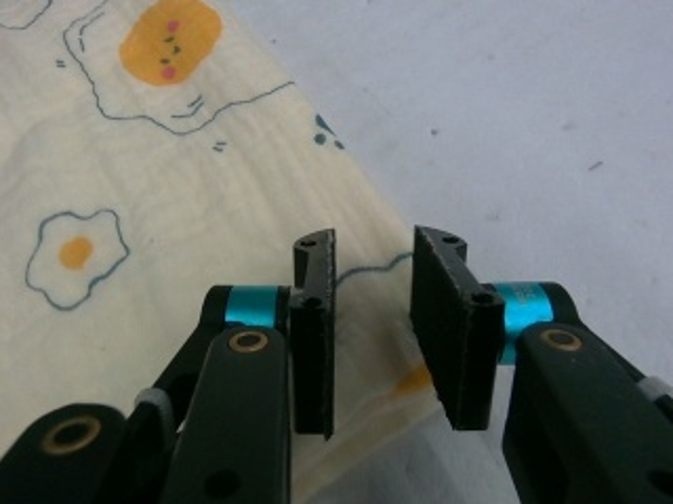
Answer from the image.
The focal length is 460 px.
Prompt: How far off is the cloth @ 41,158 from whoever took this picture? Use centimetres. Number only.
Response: 13.9

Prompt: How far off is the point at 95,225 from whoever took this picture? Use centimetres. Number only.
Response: 12.6

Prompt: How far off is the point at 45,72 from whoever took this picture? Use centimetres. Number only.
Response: 15.8

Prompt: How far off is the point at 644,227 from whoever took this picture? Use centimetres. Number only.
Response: 11.5

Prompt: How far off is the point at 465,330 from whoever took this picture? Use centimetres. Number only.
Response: 7.1

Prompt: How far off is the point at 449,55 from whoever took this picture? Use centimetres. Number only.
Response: 14.6

